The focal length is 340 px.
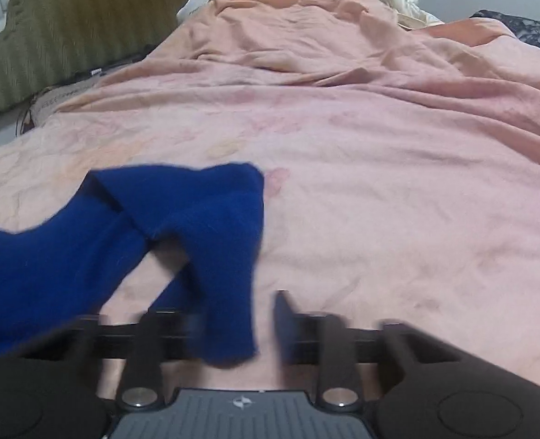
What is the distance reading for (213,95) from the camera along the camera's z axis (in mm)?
310

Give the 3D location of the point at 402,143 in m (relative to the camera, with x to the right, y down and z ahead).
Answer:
(0.086, -0.048, 0.206)

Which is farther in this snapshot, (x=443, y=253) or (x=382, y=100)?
(x=382, y=100)

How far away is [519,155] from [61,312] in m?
0.28

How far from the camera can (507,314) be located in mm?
106

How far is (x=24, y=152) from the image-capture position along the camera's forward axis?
316 mm

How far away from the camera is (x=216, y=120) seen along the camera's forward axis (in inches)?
10.82

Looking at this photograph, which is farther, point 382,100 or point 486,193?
point 382,100

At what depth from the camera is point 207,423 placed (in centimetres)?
4.8

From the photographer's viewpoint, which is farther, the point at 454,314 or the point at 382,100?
the point at 382,100

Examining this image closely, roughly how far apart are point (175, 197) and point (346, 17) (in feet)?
1.54

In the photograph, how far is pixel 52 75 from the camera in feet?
3.60

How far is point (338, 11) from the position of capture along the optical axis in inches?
19.20

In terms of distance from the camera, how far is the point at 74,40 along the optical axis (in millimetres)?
1102

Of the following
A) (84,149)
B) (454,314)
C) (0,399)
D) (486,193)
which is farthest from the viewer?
(84,149)

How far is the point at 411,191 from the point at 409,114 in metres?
0.10

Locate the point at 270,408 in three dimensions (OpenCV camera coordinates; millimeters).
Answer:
(1, 33, 53)

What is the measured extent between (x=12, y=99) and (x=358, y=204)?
143.3cm

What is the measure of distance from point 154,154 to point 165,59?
273 mm

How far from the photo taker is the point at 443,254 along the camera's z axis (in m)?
0.13

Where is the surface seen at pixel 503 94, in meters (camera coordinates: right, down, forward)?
(0.211, -0.109, 0.237)

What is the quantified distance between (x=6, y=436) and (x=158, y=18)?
5.483ft

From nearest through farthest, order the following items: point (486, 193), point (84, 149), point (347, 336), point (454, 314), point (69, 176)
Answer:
point (347, 336), point (454, 314), point (486, 193), point (69, 176), point (84, 149)
